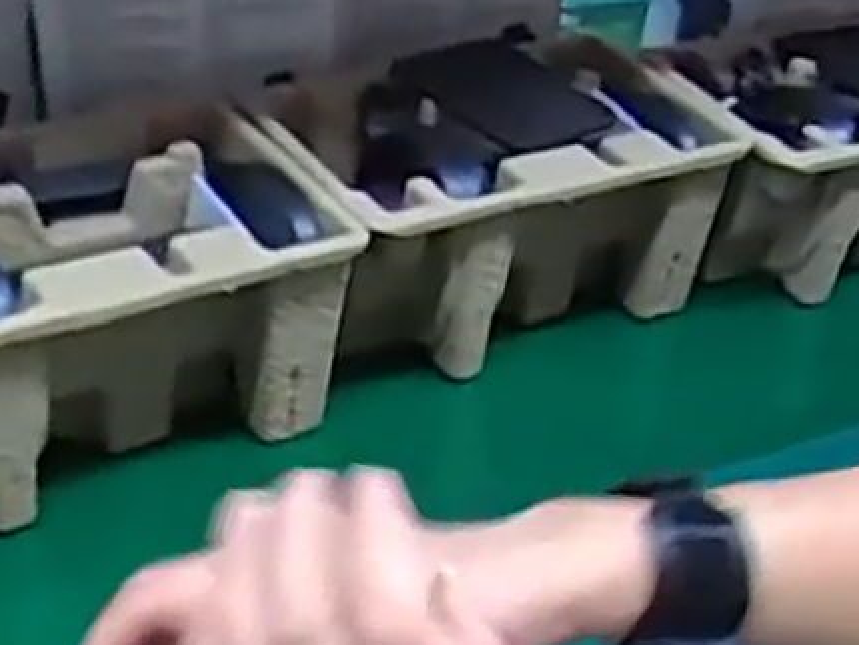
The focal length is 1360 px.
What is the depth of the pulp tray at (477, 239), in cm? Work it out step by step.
Edge pixels: (286, 146), (747, 146)
True size ≈ 23.7 cm
Size in the image = 747 - 286 = 461 px
Depth = focal length × true size / size in the image = 1360 × 23.7 / 461 = 69.9 cm
